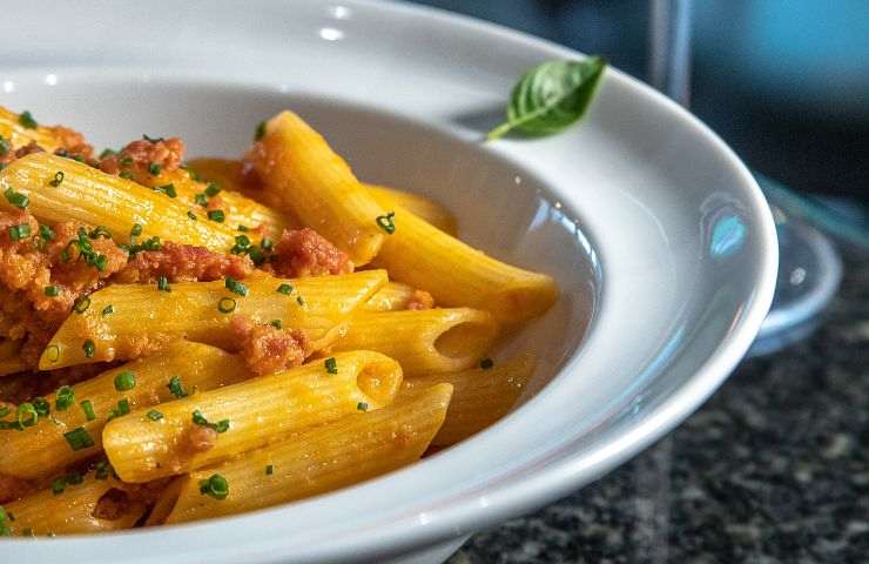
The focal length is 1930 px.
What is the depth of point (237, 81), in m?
0.348
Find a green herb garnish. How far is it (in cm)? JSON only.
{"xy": [551, 96], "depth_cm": 33.2}
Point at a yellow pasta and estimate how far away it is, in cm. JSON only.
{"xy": [203, 315], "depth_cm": 28.0}
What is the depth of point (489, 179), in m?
0.330
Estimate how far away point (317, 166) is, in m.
0.316
